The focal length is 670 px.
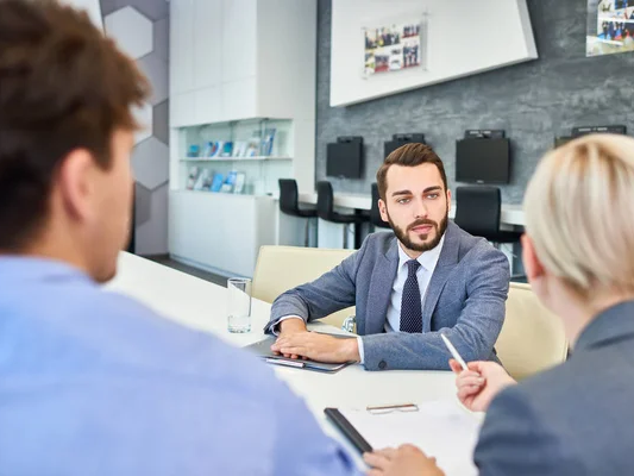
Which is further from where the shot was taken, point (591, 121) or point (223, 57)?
point (223, 57)

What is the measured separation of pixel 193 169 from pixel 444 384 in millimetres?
7741

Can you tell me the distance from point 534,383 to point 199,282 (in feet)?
6.32

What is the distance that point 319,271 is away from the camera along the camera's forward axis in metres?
2.47

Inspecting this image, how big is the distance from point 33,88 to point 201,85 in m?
7.80

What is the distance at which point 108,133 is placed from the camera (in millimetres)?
600

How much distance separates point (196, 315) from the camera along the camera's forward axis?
2.04 m

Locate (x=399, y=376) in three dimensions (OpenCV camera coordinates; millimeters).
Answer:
(183, 308, 1490)

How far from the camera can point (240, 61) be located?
7.28 meters

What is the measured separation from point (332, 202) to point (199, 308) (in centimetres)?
411

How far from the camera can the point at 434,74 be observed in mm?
5760

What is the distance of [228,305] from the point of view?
1.94 meters

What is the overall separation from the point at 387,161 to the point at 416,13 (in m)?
4.25

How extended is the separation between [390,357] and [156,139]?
7.72m

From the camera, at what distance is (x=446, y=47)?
18.3 feet

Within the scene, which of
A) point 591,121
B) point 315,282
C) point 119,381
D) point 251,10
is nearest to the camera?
point 119,381

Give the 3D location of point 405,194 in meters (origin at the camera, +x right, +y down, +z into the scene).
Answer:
(0.26, -0.13, 1.96)

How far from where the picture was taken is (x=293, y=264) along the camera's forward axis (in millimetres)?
2540

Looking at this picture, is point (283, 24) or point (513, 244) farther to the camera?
point (283, 24)

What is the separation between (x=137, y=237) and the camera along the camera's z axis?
8741 millimetres

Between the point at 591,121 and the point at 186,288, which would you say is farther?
the point at 591,121

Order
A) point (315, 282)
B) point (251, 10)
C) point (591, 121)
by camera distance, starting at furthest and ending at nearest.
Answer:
1. point (251, 10)
2. point (591, 121)
3. point (315, 282)

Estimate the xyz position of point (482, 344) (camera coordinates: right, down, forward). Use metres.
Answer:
(0.40, 0.25, 1.60)
